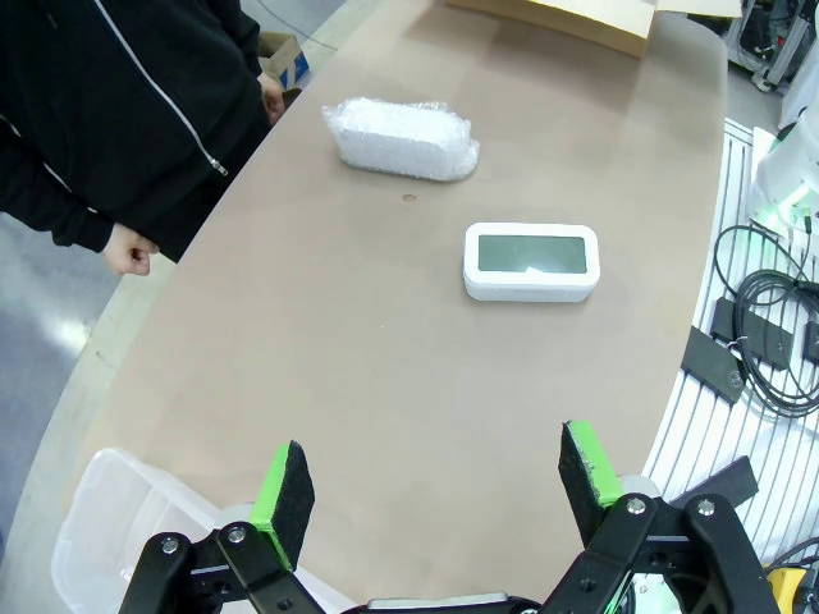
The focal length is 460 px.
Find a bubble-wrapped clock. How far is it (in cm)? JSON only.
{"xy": [399, 140], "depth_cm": 48.3}
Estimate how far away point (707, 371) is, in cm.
54.9
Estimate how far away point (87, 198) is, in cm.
54.7
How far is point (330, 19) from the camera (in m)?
2.09
